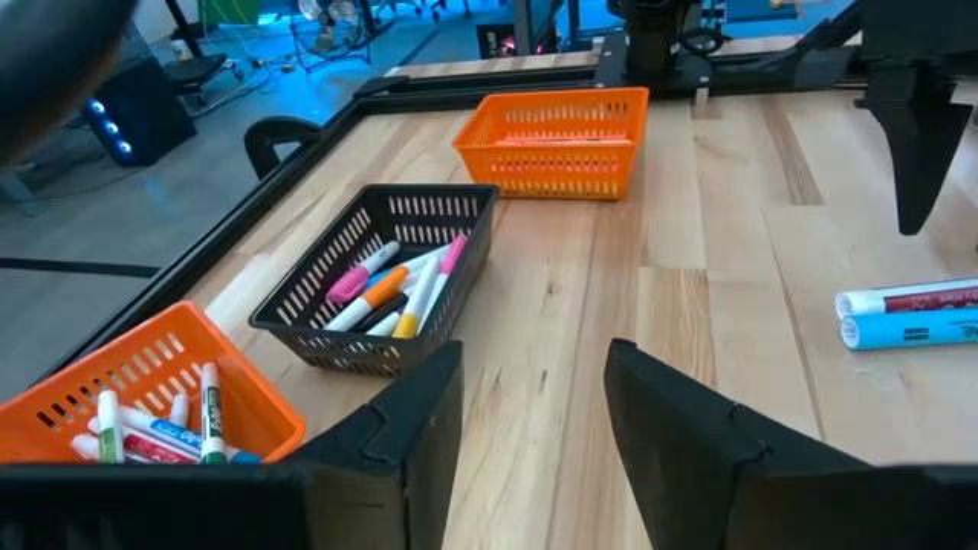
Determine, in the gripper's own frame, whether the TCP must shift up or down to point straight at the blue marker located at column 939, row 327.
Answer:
down
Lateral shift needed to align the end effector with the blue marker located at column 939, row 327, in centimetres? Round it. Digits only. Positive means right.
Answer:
+22
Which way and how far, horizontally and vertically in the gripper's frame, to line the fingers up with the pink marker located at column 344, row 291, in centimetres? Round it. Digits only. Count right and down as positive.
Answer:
(-11, +7)
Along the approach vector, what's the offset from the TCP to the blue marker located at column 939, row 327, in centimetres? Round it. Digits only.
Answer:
13
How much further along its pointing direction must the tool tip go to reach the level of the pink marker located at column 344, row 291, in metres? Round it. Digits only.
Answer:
0.21
